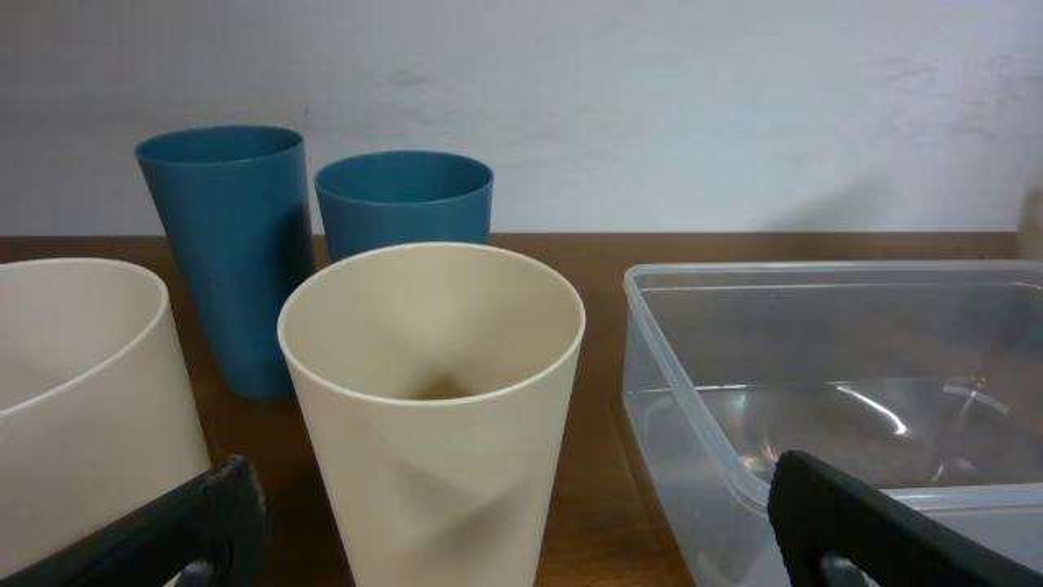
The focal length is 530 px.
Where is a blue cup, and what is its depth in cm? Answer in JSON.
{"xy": [225, 180], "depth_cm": 28.0}
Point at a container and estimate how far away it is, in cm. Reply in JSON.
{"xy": [864, 364], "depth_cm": 39.1}
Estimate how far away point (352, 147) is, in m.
0.582
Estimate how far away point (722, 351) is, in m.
0.372
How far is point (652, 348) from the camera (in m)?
0.278
